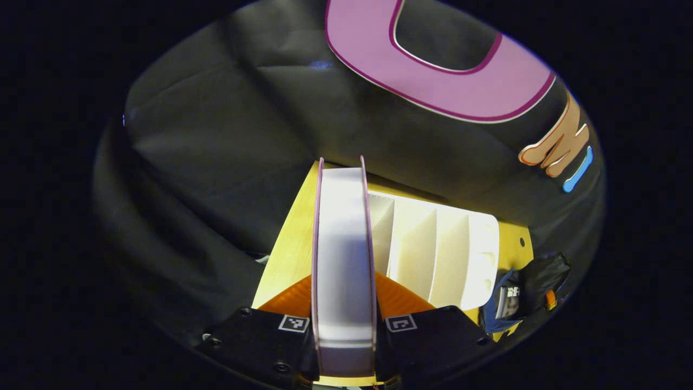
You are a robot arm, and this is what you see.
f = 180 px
- Estimate depth: the thick book seen at (344,260).
[A] 1.0 inches [B] 8.7 inches [C] 4.2 inches [D] 2.0 inches
- [C] 4.2 inches
- Taking 11 inches as the threshold, is the surface at (344,158) beyond it from the camera?
[A] Yes [B] No
- [A] Yes
- Can you tell how far the surface at (364,287) is from the camera?
[A] 3.7 inches [B] 2.2 inches
- [A] 3.7 inches
- What's the distance between the surface at (364,287) and the thick book seen at (344,260)?
[A] 1.0 inches [B] 0.5 inches [C] 0.2 inches [D] 0.1 inches
- [A] 1.0 inches
- I'd like the distance from the camera to the surface at (331,329).
[A] 0.6 inches [B] 1.0 inches [C] 1.8 inches [D] 3.1 inches
- [D] 3.1 inches
- What's the depth of the surface at (331,255) in this frame?
[A] 4.3 inches [B] 8.4 inches
- [A] 4.3 inches
- From where the camera sits, does the surface at (350,294) lie nearer than the surface at (231,238)?
[A] Yes [B] No
- [A] Yes
- what is distance of the surface at (355,248) to the camera
[A] 17.9 inches [B] 7.0 inches [C] 4.4 inches [D] 11.2 inches
- [C] 4.4 inches
